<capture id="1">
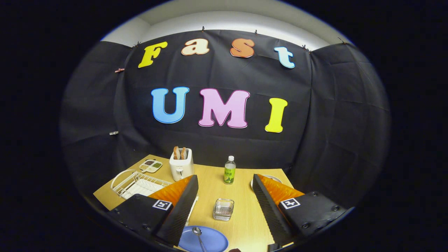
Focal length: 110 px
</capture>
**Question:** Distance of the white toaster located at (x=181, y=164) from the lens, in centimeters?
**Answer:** Approx. 54.1 cm

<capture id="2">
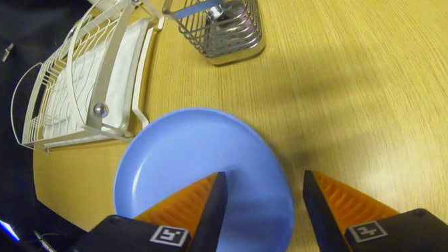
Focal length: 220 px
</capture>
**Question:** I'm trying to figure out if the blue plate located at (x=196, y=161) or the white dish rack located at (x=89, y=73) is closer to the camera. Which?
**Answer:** The blue plate

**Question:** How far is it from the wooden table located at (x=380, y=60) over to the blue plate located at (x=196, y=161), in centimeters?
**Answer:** Approx. 20.5 cm

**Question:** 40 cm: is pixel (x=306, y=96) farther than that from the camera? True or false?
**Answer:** False

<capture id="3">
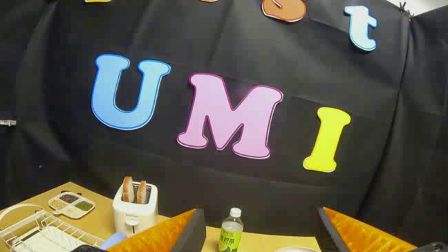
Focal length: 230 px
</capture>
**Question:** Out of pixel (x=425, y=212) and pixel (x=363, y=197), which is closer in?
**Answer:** Pixel (x=425, y=212)

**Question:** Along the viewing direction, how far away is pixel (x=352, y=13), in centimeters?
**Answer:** Approx. 81.0 cm

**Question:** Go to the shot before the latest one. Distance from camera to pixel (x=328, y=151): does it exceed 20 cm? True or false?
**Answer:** False

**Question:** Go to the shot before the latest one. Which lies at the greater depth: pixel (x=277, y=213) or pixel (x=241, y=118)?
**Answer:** Pixel (x=241, y=118)

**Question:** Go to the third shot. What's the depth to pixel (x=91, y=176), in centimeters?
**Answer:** Approx. 85.0 cm

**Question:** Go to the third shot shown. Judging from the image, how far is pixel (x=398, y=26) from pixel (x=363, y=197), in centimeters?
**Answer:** Approx. 103.6 cm

